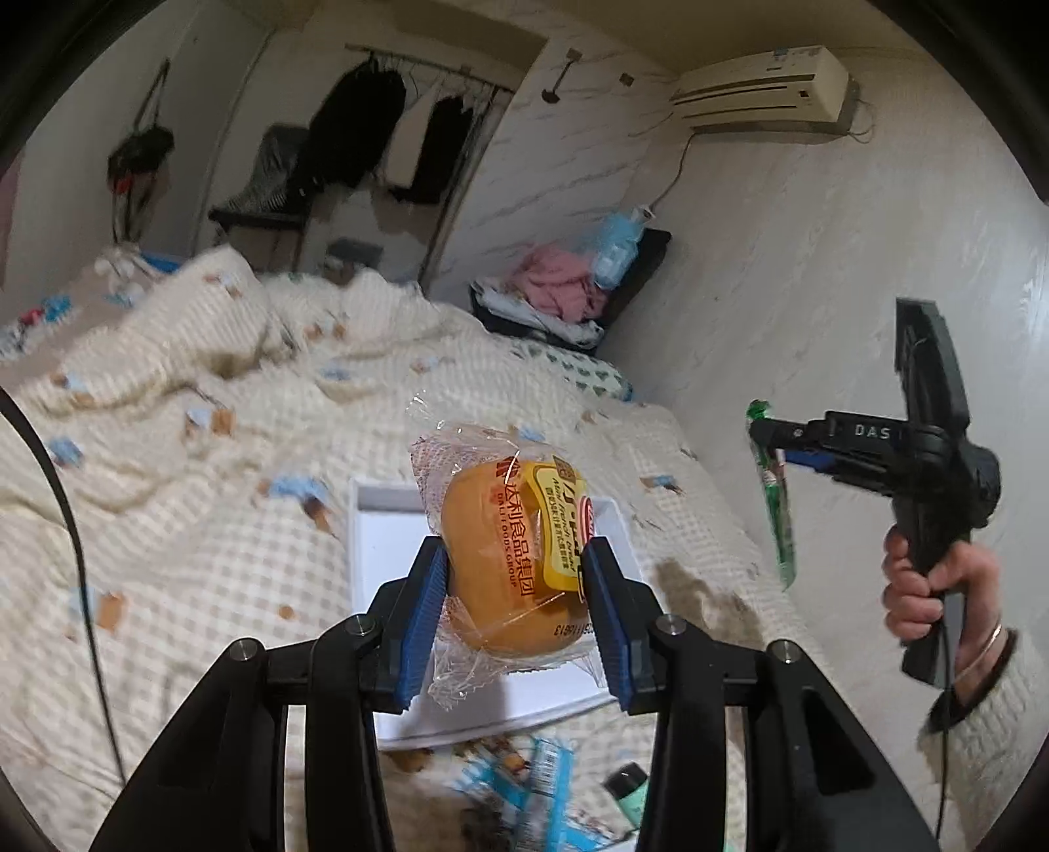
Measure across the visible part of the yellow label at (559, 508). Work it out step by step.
True size ≈ 4.1 cm
Opposite edges: (551, 462), (575, 591)
Size in pixels = √((575 − 551)² + (591 − 462)²) = 131 px
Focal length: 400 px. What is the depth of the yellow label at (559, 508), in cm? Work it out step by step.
Distance = focal length × true size / size in pixels = 400 × 4.1 / 131 = 12.5 cm
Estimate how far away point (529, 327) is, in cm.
125.3
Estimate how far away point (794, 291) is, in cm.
74.8
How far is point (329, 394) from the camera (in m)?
0.41
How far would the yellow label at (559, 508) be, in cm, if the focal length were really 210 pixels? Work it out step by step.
Distance = focal length × true size / size in pixels = 210 × 4.1 / 131 = 6.6 cm
